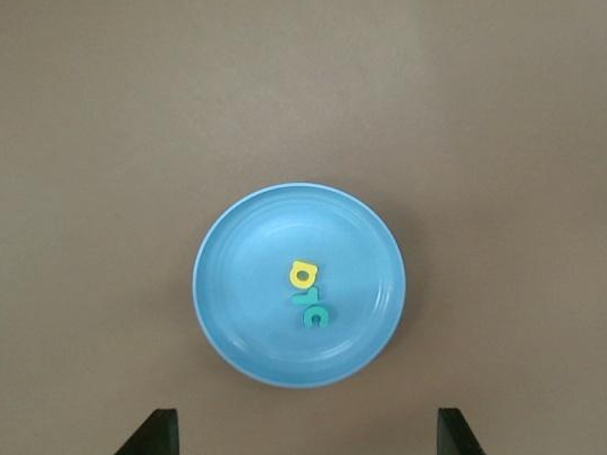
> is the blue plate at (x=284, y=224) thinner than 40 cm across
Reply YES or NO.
YES
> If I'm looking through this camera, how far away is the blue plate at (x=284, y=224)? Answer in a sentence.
The depth is 41.7 cm.
